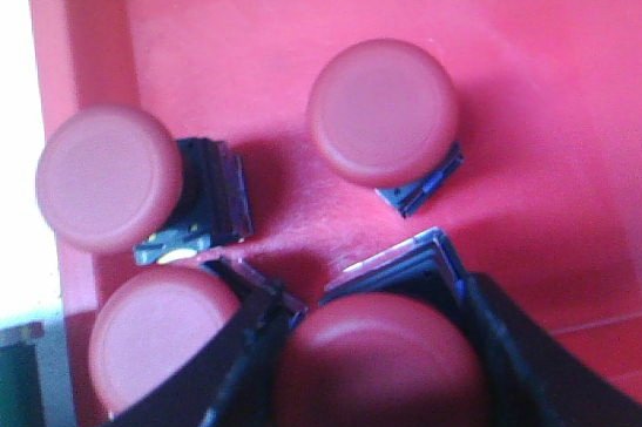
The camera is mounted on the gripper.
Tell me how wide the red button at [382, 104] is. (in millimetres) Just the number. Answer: 36
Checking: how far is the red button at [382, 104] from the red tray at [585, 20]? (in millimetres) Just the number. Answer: 117
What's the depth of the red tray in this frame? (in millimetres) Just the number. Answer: 218
